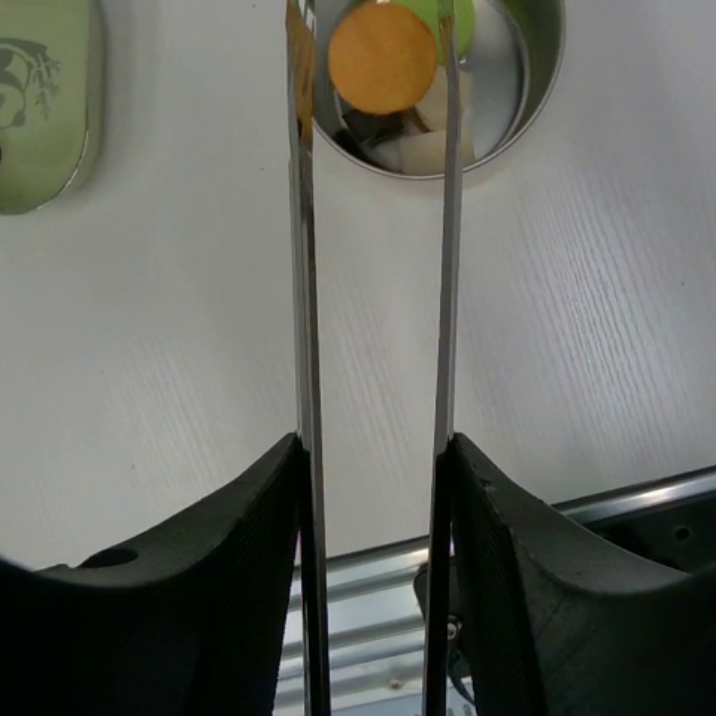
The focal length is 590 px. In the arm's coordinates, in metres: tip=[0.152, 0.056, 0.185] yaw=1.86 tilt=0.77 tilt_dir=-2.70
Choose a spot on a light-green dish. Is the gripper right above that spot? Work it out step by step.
Light-green dish: at (8, 70)
Going straight down, the gripper lands at: (422, 363)
Error right in the image ≈ -0.235 m
Error up in the image ≈ 0.163 m
Image right, in the arm's axes = (cos(yaw), sin(yaw)) = (cos(1.86), sin(1.86)) = (-0.285, 0.958)
Image up, in the arm's axes = (-sin(yaw), cos(yaw)) = (-0.958, -0.285)
Move = error right * image right + error up * image up = -0.235 * (-0.285, 0.958) + 0.163 * (-0.958, -0.285) = (-0.089, -0.272) m
Goal = tip + move = (0.152, 0.056) + (-0.089, -0.272) = (0.063, -0.216) m
Distance to move = sqrt((-0.089)^2 + (-0.272)^2) = 0.286 m
Lined up (within 0.02 m)? 0.286 >= 0.02, so no
